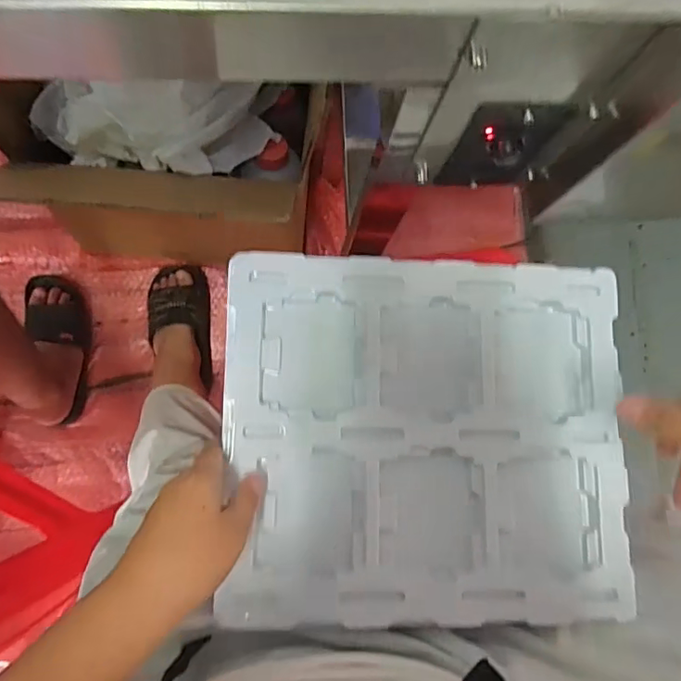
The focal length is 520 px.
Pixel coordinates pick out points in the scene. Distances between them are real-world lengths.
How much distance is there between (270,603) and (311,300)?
9.00 inches

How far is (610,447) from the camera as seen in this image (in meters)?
0.415

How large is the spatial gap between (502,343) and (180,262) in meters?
0.627

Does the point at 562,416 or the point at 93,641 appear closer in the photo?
the point at 93,641

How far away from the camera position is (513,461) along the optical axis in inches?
15.95

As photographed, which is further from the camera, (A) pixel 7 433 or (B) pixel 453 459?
(A) pixel 7 433

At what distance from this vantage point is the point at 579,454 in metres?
0.416

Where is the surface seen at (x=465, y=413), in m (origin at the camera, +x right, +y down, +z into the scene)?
(0.099, 0.058, 0.411)

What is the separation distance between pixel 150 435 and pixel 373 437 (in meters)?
0.376

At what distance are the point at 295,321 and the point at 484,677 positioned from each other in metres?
0.282

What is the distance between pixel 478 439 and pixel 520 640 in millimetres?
158

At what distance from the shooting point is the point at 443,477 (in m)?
0.405

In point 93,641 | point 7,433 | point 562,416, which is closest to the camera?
point 93,641

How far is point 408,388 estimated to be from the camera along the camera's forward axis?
418 mm

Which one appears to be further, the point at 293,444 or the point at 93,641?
the point at 293,444

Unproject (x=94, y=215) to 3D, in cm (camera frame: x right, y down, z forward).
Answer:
(-38.8, -19.8, 81.5)

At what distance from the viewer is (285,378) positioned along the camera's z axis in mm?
403

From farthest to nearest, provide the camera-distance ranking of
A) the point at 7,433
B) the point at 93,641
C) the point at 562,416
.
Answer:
the point at 7,433 > the point at 562,416 > the point at 93,641

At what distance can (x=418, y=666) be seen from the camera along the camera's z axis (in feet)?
1.199

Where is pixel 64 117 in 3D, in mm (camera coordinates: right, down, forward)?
(-352, -285, 658)

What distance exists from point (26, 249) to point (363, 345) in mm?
737

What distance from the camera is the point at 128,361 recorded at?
925 mm

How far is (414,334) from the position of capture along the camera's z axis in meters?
0.420
